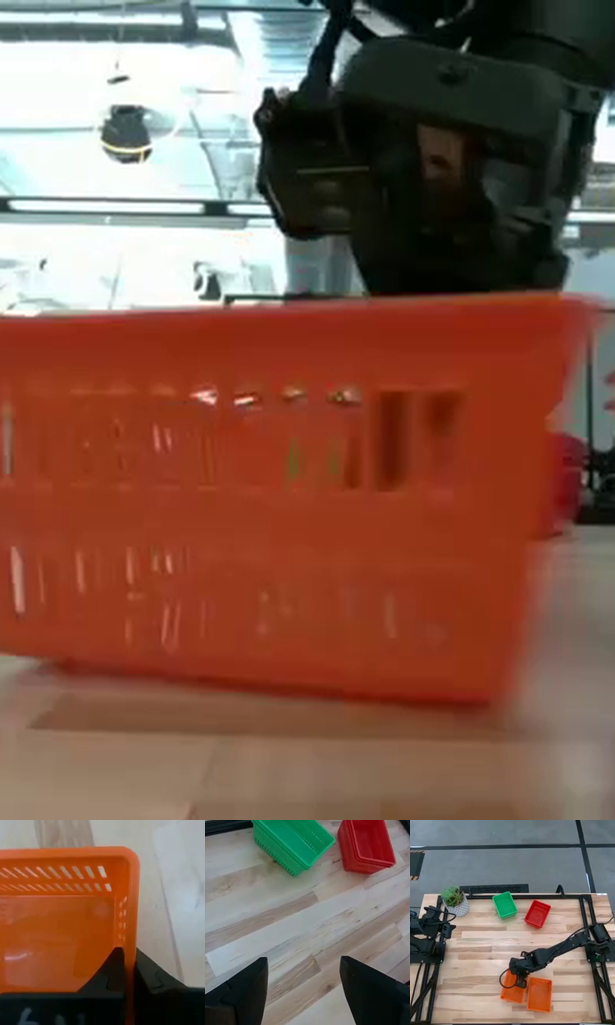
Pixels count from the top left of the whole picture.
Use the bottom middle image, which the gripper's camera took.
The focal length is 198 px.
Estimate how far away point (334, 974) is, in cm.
41.5
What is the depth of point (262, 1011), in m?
0.090
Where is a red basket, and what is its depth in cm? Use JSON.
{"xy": [366, 843], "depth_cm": 55.2}
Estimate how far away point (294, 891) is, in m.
0.443
